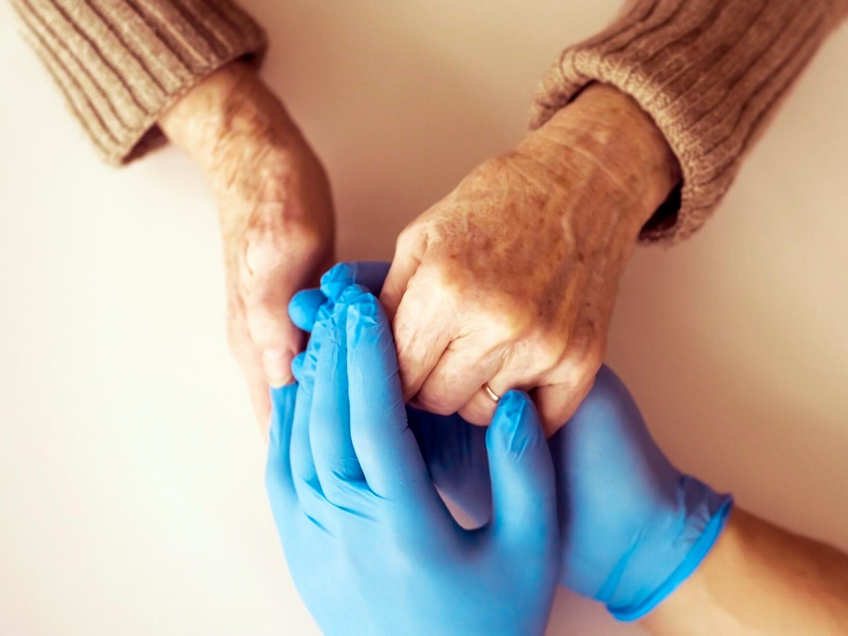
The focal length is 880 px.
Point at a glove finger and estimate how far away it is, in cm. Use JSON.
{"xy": [381, 406], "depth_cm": 32.4}
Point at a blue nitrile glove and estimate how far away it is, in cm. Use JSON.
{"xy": [594, 490], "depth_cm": 35.7}
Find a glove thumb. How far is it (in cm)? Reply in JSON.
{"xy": [522, 474], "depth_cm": 33.1}
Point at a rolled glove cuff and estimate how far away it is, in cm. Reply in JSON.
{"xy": [684, 565], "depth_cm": 35.6}
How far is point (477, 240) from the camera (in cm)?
32.0
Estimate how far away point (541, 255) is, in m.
0.327
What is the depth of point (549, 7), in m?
0.455
